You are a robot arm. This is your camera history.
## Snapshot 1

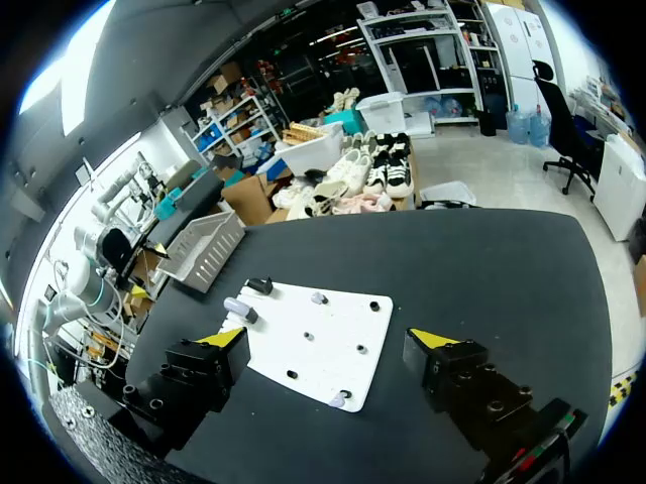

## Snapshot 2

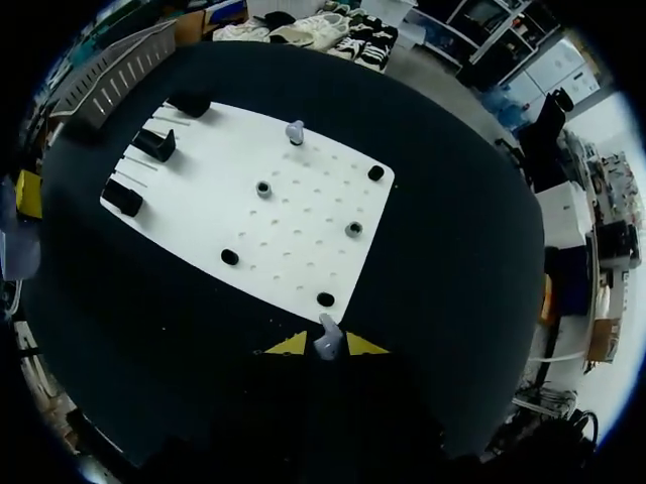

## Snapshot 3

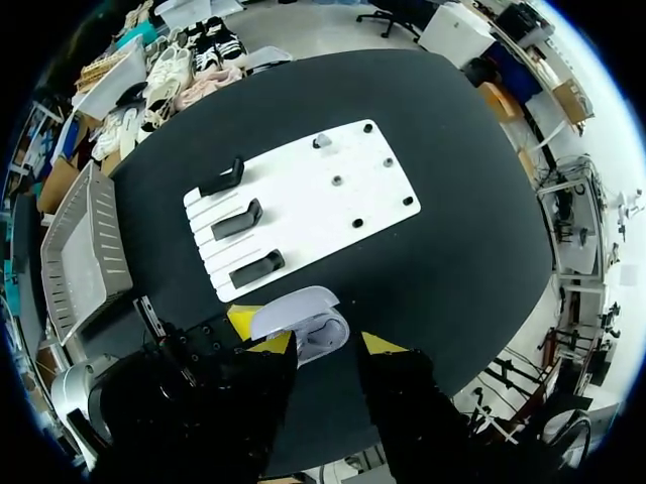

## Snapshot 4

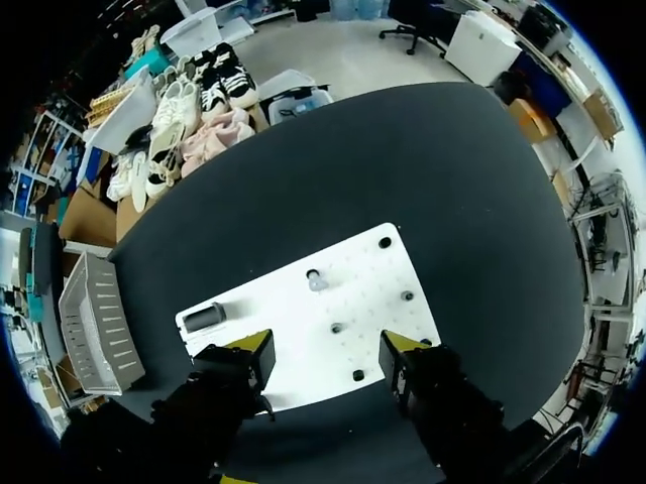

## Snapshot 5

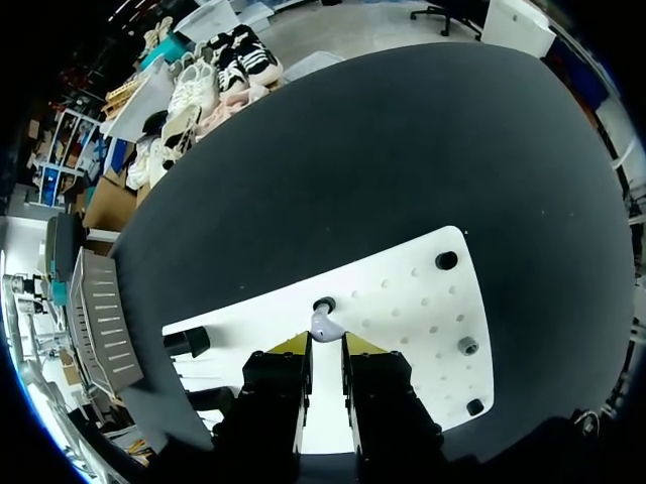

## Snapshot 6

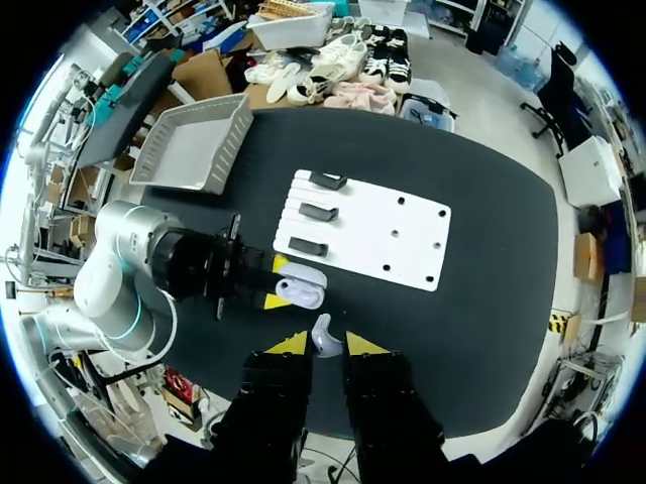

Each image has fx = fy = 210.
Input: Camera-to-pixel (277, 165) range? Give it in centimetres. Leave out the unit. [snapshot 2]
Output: 17.2
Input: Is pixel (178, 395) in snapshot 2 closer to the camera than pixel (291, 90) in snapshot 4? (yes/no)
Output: Yes
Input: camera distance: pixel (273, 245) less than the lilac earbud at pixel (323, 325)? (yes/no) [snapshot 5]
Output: No
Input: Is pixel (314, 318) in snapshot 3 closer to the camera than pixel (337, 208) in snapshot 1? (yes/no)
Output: Yes
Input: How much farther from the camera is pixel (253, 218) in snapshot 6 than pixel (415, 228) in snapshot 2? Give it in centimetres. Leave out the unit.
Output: 19.4
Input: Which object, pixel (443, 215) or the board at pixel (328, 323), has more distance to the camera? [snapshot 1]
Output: pixel (443, 215)
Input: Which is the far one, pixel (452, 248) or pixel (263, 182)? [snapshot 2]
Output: pixel (452, 248)
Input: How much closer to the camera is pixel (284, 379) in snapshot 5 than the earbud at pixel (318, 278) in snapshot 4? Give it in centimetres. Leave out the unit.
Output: 11.5
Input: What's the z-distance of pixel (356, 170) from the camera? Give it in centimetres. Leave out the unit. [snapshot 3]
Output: 26.7
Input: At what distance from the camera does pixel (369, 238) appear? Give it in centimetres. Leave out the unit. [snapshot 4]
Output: 21.9
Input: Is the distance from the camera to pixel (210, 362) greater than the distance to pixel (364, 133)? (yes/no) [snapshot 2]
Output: No
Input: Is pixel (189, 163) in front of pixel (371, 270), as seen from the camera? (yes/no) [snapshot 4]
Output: No
